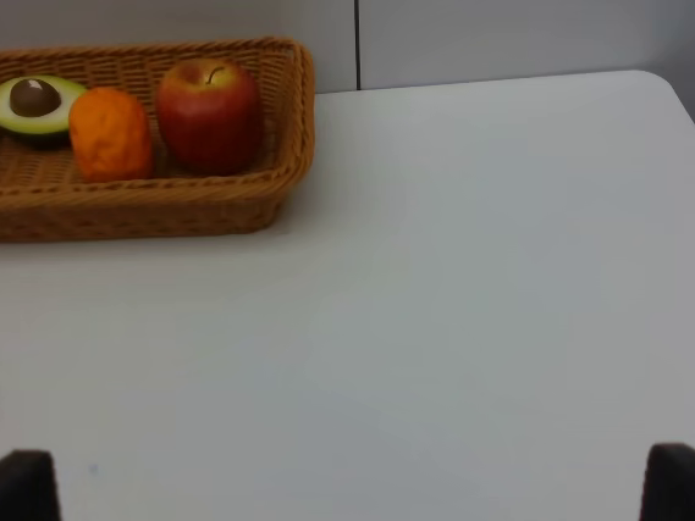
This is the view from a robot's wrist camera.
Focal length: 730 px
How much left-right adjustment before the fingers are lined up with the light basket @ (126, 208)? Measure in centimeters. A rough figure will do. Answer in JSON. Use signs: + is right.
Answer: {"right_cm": -14}
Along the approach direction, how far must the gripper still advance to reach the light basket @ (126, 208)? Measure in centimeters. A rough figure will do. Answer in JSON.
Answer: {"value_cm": 39}
